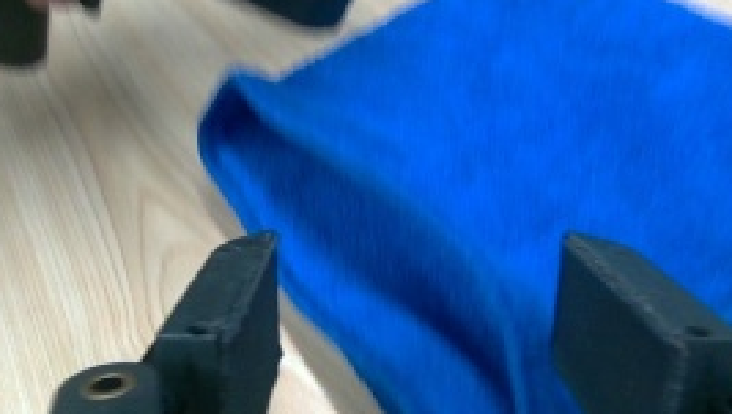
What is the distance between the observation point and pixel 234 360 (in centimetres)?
6.8

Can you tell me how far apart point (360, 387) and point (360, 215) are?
0.04 meters

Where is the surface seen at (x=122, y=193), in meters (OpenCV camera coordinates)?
(-0.083, -0.004, 0.203)

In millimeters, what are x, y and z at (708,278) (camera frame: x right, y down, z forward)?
(76, 16, 130)

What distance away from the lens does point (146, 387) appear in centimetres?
6.3

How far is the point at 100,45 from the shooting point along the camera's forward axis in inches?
10.49

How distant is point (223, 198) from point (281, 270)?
0.04 meters

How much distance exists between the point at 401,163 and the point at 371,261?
0.104ft

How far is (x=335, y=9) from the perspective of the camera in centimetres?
15.8

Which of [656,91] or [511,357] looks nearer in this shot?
[511,357]

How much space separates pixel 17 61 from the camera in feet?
0.70

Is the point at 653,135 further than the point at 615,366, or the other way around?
the point at 653,135

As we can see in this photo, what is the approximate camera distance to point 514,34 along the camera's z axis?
0.19 meters

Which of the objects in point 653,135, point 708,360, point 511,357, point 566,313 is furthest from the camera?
point 653,135

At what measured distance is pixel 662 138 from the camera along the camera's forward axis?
15.6cm

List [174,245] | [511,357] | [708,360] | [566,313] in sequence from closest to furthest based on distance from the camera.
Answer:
[708,360], [566,313], [511,357], [174,245]

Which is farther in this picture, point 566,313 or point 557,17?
point 557,17

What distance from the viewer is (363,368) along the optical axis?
5.57 inches

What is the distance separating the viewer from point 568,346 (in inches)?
3.61

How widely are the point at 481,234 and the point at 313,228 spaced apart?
0.150 feet

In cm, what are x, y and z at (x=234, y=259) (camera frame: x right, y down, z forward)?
(-2.0, 0.8, 8.8)

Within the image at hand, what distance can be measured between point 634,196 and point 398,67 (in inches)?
3.14

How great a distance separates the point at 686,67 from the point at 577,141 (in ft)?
0.12
